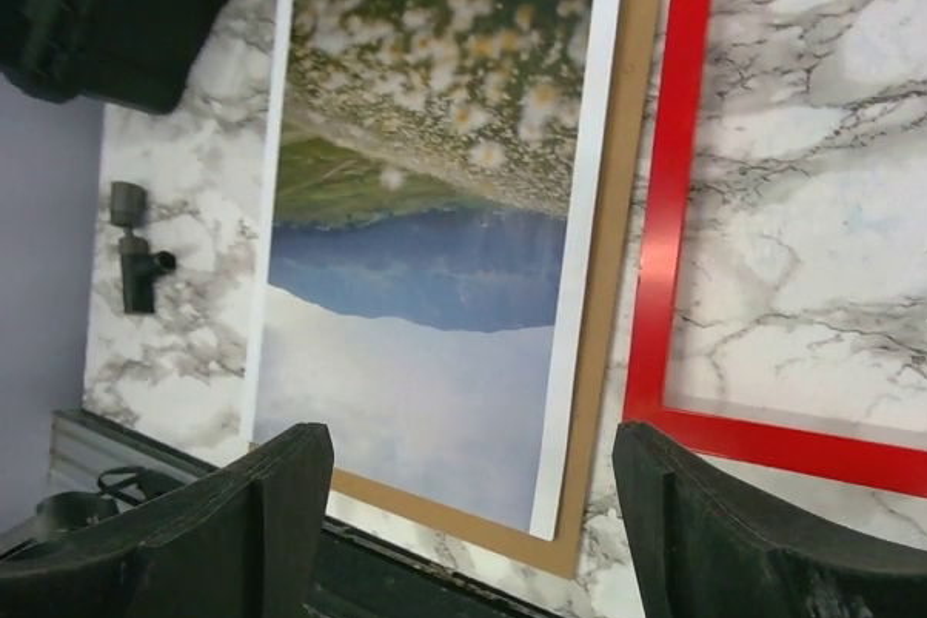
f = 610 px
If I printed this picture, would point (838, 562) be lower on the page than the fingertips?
Yes.

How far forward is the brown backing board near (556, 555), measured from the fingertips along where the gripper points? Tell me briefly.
Still 2.5 in.

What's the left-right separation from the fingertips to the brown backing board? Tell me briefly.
From here, 1.7 in to the right.

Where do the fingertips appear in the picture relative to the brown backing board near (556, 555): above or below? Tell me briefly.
In the picture, the fingertips are above the brown backing board near (556, 555).

